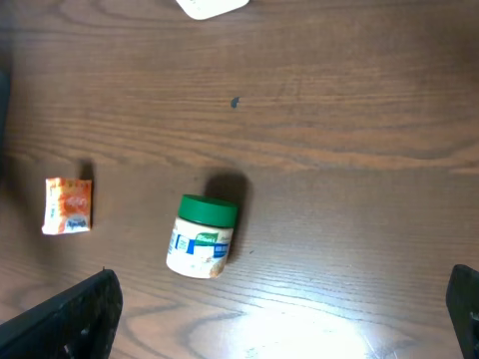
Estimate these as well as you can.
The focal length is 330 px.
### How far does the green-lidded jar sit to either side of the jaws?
Left by 78 mm

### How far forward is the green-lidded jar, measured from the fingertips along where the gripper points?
~229 mm

